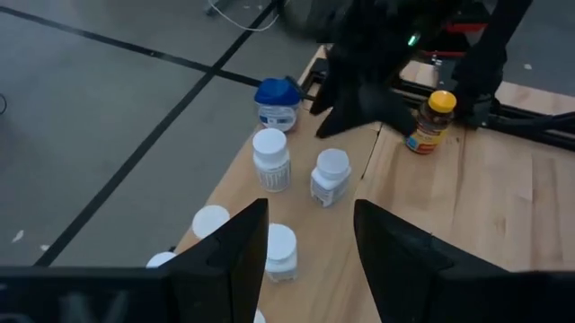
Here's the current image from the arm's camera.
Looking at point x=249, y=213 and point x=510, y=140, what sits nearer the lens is point x=249, y=213.
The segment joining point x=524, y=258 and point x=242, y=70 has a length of 197.4 centimeters.
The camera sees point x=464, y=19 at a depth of 189.7 centimeters.
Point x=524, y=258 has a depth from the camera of 51.1 centimeters.
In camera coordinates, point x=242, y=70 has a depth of 211.9 centimeters.
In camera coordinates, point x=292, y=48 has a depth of 224.7 centimeters.
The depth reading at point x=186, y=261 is 6.2 centimeters.
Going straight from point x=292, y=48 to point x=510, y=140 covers 186.1 centimeters.
